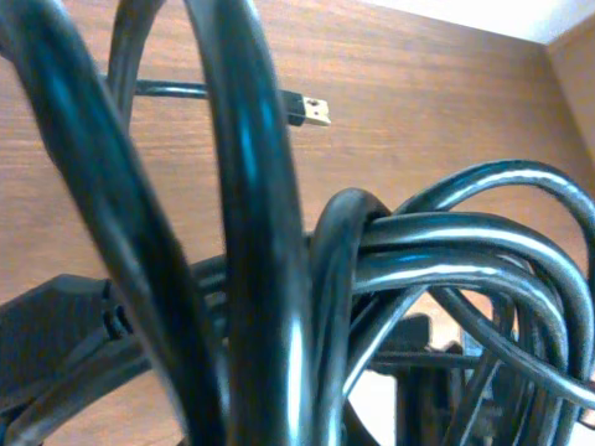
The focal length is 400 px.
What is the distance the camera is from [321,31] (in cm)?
53.8

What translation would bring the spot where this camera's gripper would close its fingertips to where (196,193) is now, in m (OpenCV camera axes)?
(-0.094, -0.062, 0.287)

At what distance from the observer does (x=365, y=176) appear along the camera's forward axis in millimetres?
498

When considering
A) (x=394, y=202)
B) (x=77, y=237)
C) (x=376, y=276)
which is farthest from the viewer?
(x=394, y=202)

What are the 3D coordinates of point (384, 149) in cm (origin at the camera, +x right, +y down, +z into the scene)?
(11.5, -9.7, 53.1)

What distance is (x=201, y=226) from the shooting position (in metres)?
0.375

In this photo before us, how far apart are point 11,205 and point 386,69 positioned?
19.35 inches

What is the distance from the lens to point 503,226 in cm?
9.9

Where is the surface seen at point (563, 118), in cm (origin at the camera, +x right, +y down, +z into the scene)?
(54.8, -21.6, 83.0)

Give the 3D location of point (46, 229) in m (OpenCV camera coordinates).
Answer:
(-0.197, 0.005, 0.311)

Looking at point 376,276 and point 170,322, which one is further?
point 376,276

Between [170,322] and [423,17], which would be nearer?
[170,322]

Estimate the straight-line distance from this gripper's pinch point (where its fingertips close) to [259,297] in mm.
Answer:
49

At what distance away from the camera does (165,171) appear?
0.373m

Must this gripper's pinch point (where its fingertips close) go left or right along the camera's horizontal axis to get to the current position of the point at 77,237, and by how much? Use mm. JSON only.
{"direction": "left", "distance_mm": 175}

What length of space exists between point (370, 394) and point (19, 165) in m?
0.382

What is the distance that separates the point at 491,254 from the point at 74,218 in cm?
32.0

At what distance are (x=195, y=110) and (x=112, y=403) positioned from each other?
27.5 centimetres

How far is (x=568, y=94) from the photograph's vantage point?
0.863m

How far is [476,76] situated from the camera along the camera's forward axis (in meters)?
0.706

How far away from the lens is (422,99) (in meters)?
0.604

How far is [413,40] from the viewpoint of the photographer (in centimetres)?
64.0

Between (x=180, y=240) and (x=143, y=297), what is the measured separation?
317 mm

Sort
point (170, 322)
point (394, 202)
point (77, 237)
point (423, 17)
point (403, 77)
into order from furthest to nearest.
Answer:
point (423, 17), point (403, 77), point (394, 202), point (77, 237), point (170, 322)

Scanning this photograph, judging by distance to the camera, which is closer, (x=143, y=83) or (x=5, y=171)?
(x=5, y=171)

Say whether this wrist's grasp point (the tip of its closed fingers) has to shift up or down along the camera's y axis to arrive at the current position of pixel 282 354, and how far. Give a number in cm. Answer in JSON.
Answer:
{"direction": "up", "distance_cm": 1.7}

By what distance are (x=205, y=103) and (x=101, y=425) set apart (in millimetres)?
304
